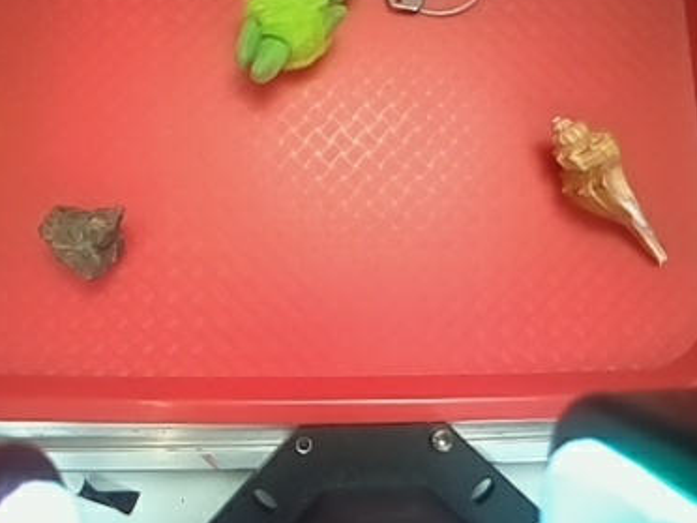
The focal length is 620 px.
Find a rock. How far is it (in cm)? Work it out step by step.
Pixel: (85, 240)
Edge pixels: (45, 243), (122, 243)
Span in pixels = 122 - 45 = 77 px
True span ≈ 3.2 cm
Depth = focal length × true span / span in pixels = 620 × 3.2 / 77 = 25.8 cm
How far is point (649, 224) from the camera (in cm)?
28.4
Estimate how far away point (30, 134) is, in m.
0.290
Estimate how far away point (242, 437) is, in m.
0.276
